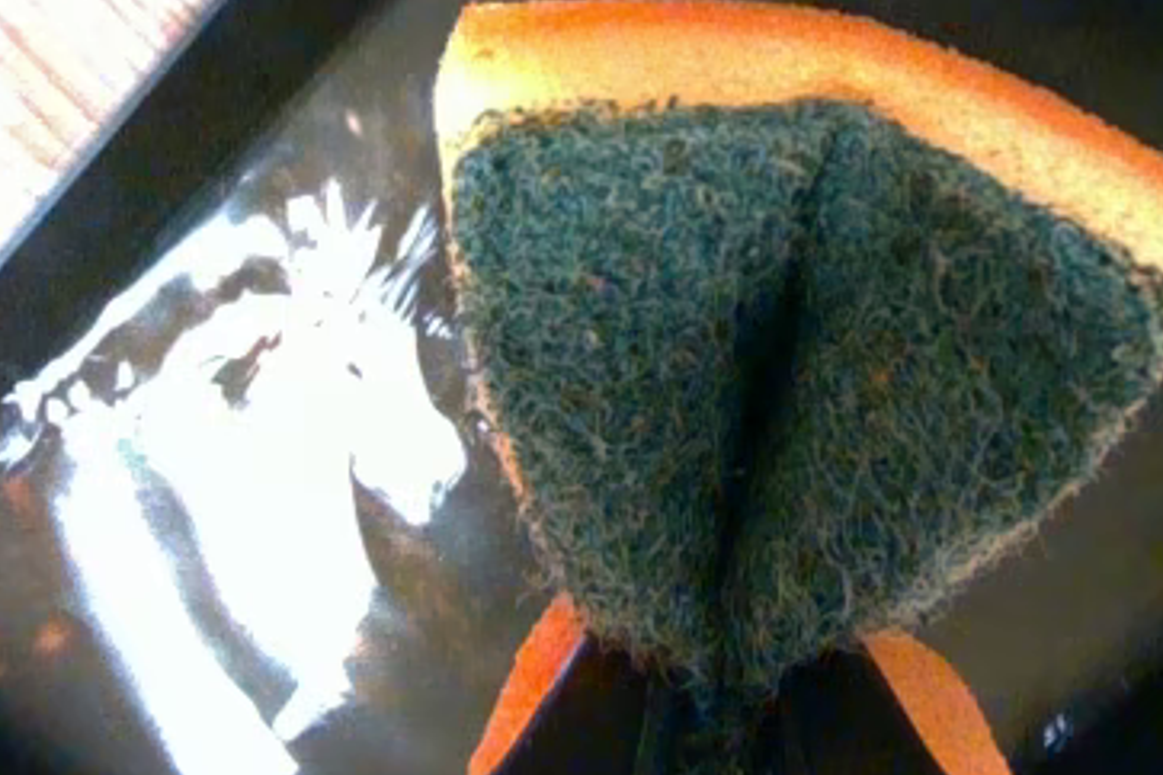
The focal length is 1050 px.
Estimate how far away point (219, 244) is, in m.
0.170
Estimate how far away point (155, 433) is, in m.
0.178
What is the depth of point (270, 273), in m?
0.172
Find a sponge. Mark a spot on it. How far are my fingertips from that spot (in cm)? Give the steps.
Where the fingertips would meet: pixel (711, 609), depth ≈ 9.5 cm
Sponge: pixel (847, 277), depth ≈ 7.1 cm
Forward = object depth - fingertip depth = 7.1 - 9.5 = -2.4 cm
Right of the fingertips ≈ 0.9 cm
Down from the fingertips ≈ -3.1 cm
Total distance = √(forward² + right² + down²) = √((-2.4)² + 0.9² + (-3.1)²) = 4.0 cm
